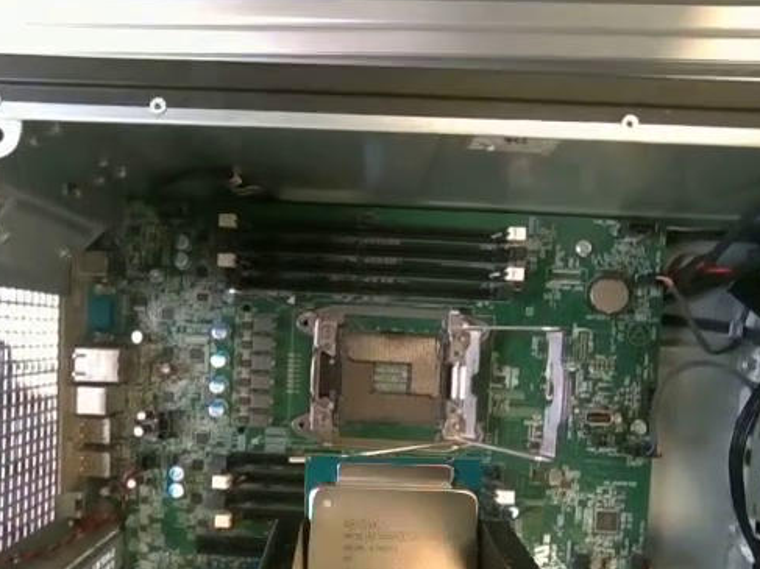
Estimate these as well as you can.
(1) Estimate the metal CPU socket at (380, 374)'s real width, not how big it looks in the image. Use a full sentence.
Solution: Side to side, the width of the metal CPU socket at (380, 374) is about 8.6 cm.
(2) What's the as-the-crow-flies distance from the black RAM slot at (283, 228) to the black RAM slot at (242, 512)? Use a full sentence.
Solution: distance from the black RAM slot at (283, 228) to the black RAM slot at (242, 512) is roughly 15.4 cm
